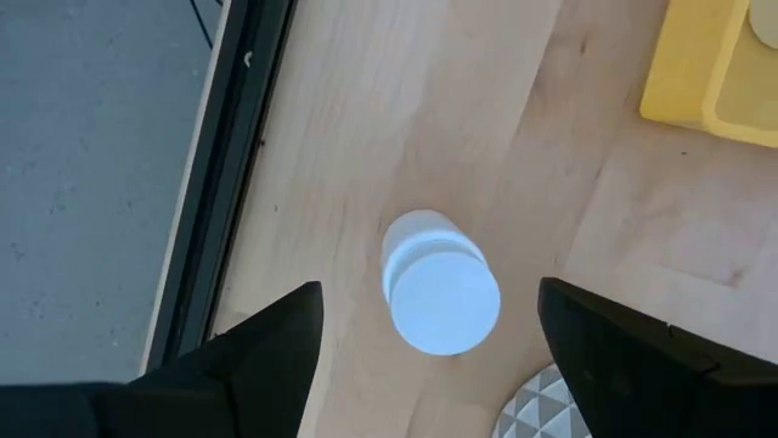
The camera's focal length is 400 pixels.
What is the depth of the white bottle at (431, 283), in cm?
12.5
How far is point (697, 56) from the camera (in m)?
0.142
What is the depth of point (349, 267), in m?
0.193
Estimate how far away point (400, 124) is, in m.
0.181
